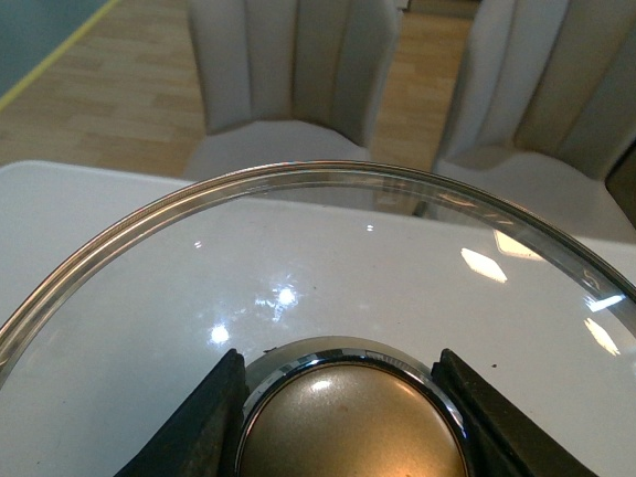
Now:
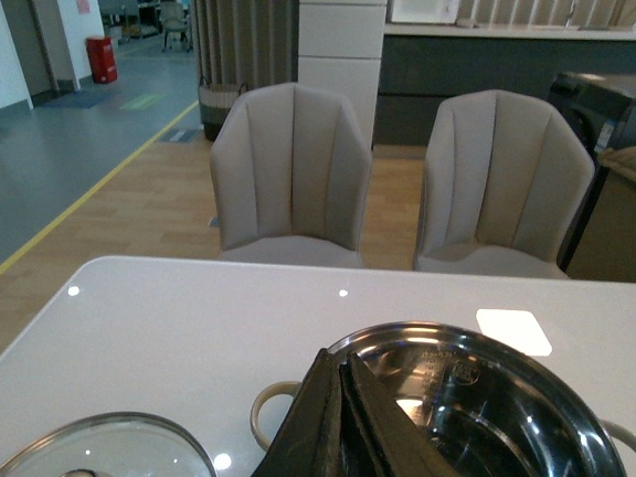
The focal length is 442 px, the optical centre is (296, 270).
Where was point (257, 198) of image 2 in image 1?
[251, 70]
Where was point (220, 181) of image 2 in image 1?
[202, 46]
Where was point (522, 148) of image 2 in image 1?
[604, 25]
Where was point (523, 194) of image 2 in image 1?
[587, 91]
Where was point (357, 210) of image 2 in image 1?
[371, 97]
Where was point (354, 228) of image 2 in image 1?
[366, 119]
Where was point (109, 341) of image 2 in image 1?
[10, 294]
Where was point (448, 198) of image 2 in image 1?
[489, 89]
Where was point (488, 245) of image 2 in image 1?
[526, 152]
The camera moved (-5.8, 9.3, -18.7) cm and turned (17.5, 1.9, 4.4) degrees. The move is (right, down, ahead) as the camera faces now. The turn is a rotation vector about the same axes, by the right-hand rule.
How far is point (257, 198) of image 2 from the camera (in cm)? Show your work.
Match in image 1: (251, 70)
Lens distortion: small
Corrected for the turn = (251, 70) rotated by (-17.5, -1.9, -4.4) degrees = (231, 220)
Parallax in x = 231 - 257 = -26 px
Pixels from centre = 231 - 296 = -65 px
Depth = (focal length · move right - pixels from centre · move ahead) / parallax = (442 · (-5.8) - (-65) · (-18.7)) / (-26) = (-2563.6 - 1215.5) / (-26) = -3779.1 / (-26) = 145.3 cm
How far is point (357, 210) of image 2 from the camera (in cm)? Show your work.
Match in image 1: (371, 97)
Lens distortion: small
Corrected for the turn = (371, 97) rotated by (-17.5, -1.9, -4.4) degrees = (344, 236)
Parallax in y = 236 - 210 = 26 px
Pixels from centre = 236 - 270 = -34 px
Depth = (focal length · move down - pixels from centre · move ahead) / parallax = (442 · 9.3 - (-34) · (-18.7)) / 26 = (4110.6 - 635.8) / 26 = 3474.8 / 26 = 133.6 cm
